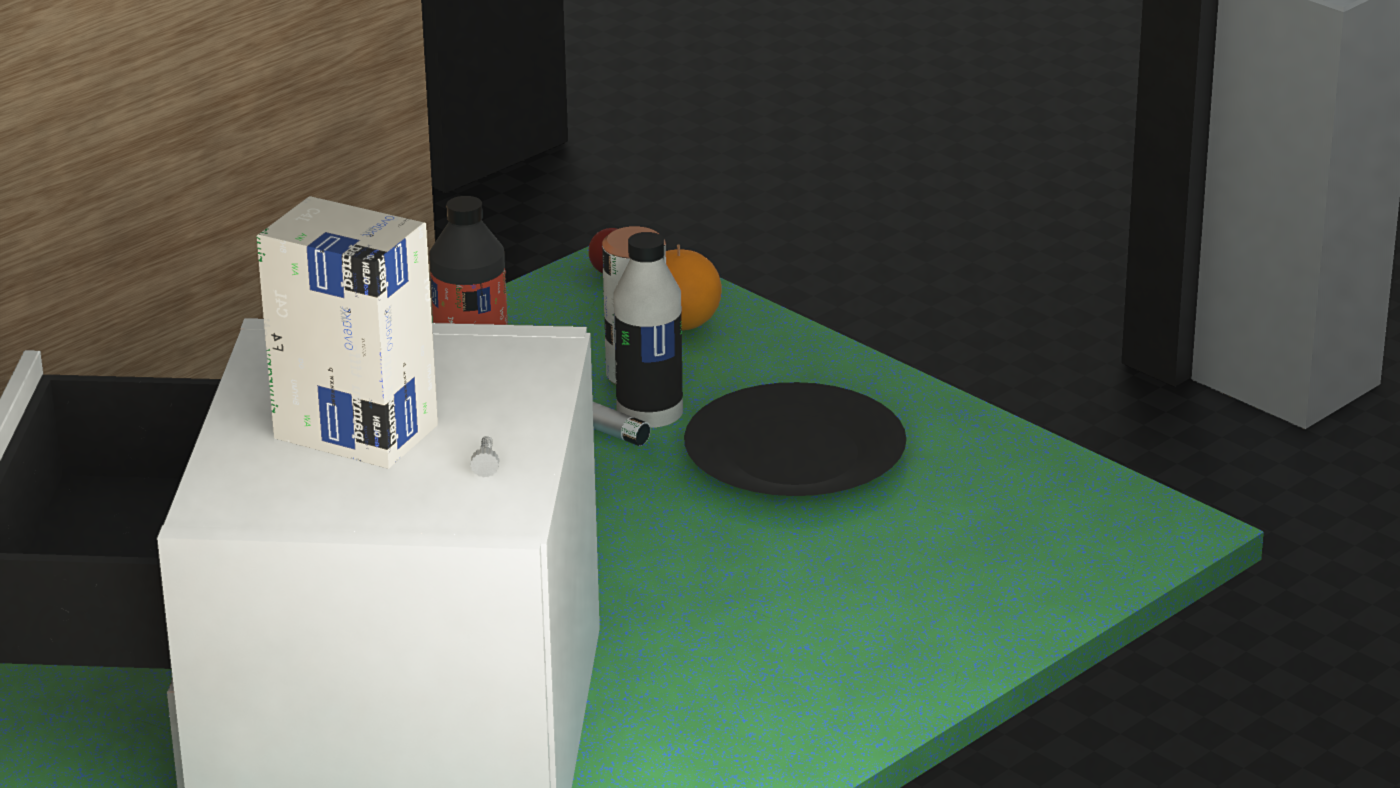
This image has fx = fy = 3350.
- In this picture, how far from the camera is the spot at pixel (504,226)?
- About 4.80 metres.
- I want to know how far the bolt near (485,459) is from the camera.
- Somewhere near 2.25 metres.
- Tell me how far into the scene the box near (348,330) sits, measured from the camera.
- Somewhere near 2.22 metres.
